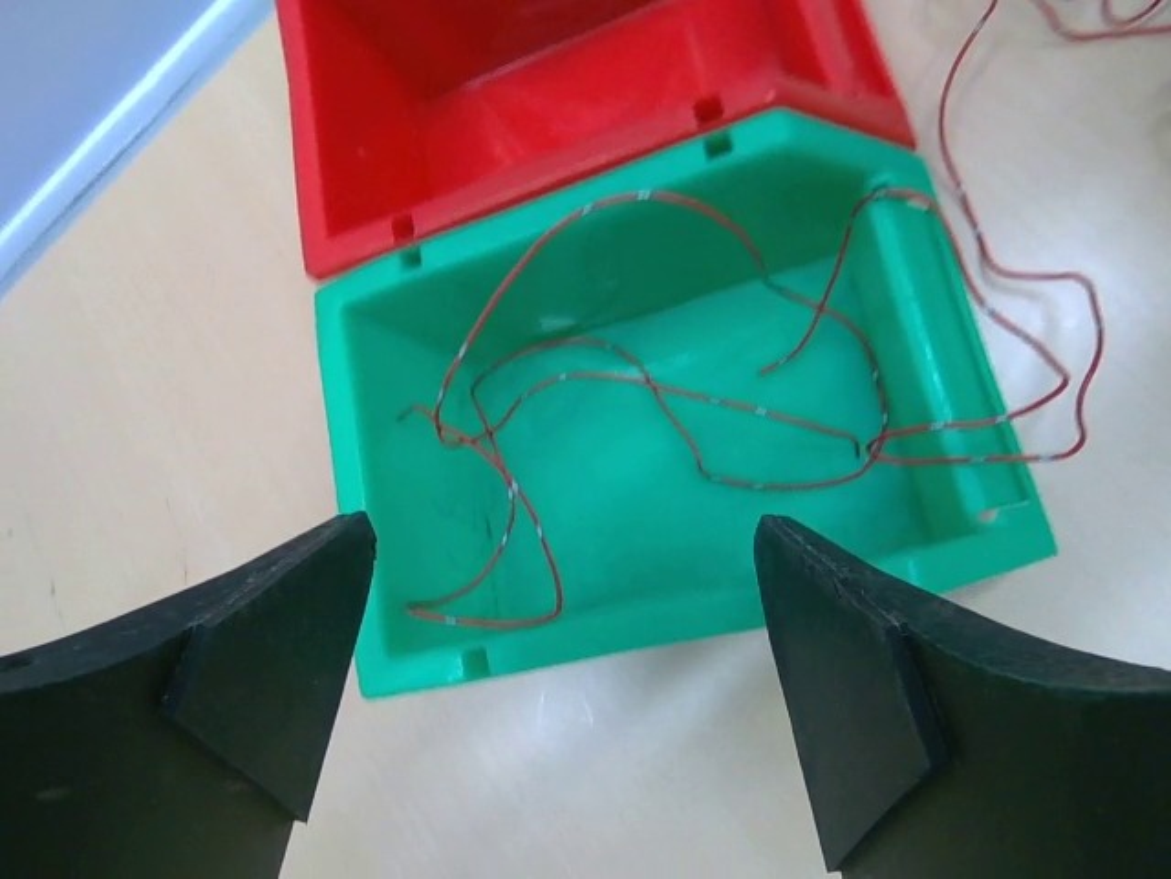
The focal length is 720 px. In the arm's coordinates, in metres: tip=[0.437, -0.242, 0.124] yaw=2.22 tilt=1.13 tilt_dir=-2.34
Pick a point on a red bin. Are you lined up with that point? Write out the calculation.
Red bin: pixel (445, 110)
Spot straight below the gripper: (669, 558)
Offset right in the image ~ -0.084 m
Offset up in the image ~ 0.185 m
Image right, in the arm's axes = (cos(yaw), sin(yaw)) = (cos(2.22), sin(2.22)) = (-0.605, 0.797)
Image up, in the arm's axes = (-sin(yaw), cos(yaw)) = (-0.797, -0.605)
Move = offset right * image right + offset up * image up = -0.084 * (-0.605, 0.797) + 0.185 * (-0.797, -0.605) = (-0.097, -0.179) m
New position = tip + move = (0.437, -0.242) + (-0.097, -0.179) = (0.340, -0.421) m
Length of the move = sqrt((-0.097)**2 + (-0.179)**2) = 0.204 m
Lined up (within 0.02 m)? 0.204 >= 0.02, so no
